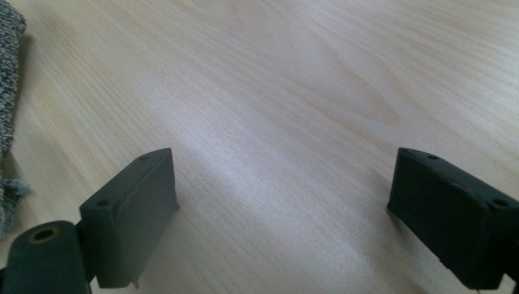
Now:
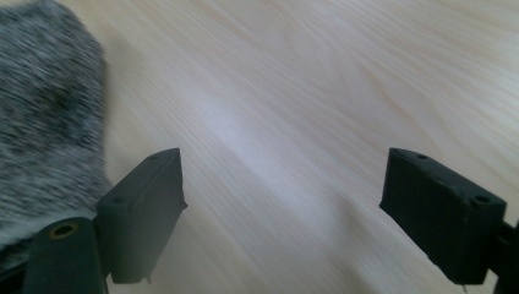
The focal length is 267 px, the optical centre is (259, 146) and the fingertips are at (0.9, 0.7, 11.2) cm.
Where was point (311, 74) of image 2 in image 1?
[259, 43]
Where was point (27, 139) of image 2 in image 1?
out of view
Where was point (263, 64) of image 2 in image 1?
[207, 35]
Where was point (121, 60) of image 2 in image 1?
[50, 35]
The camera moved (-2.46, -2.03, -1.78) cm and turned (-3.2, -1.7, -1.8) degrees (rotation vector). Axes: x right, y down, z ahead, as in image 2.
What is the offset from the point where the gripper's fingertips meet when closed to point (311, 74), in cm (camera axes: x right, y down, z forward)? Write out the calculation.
Match in image 1: (259, 43)
Lens distortion: small
Without the rotation = (259, 43) rotated by (3.2, 1.7, 1.8) degrees = (271, 26)
Parallax in y = 26 - 74 = -48 px
Pixels from centre = 26 - 146 = -120 px
Depth = (focal length × move down - pixels from centre × move ahead) / parallax = (267 × (-2.03) - (-120) × (-1.78)) / (-48) = (-542.01 - 213.6) / (-48) = -755.61 / (-48) = 15.7 cm
Right of the camera = (x - centre x) × depth / focal length = (311 - 259) × 15.7 / 267 = 3.1 cm
Down from the camera = (y - centre y) × depth / focal length = (74 - 146) × 15.7 / 267 = -4.2 cm
Offset = (right, down, depth) - fingertips = (3.1, -4.2, 15.7) - (0.9, 0.7, 11.2) = (2.2, -4.9, 4.5) cm
Is that point where the fingertips would close? no
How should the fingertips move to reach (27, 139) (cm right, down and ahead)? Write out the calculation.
Match in image 1: out of view, so can't triangulate
Estimated depth ≈ 11.8 cm
Right of the camera = (x - centre x) × depth / focal length = (27 - 259) × 11.8 / 267 = -10.3 cm
Down from the camera = (y - centre y) × depth / focal length = (139 - 146) × 11.8 / 267 = -0.3 cm
Offset = (right, down, depth) - fingertips = (-10.3, -0.3, 11.8) - (0.9, 0.7, 11.2) = (-11.2, -1.0, 0.6) cm
Is that point where the fingertips would close? no
